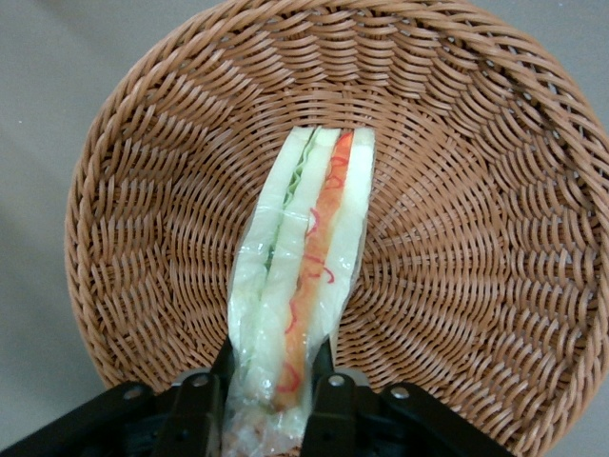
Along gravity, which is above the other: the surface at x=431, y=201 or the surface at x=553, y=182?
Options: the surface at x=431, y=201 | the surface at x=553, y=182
the surface at x=553, y=182
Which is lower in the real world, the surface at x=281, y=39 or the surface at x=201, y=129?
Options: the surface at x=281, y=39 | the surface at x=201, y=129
the surface at x=201, y=129
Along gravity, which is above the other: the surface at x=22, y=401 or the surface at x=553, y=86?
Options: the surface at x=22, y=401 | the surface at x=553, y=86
the surface at x=553, y=86
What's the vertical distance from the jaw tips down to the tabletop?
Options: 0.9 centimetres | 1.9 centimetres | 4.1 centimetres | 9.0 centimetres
9.0 centimetres
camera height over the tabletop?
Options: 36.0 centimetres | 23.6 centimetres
23.6 centimetres
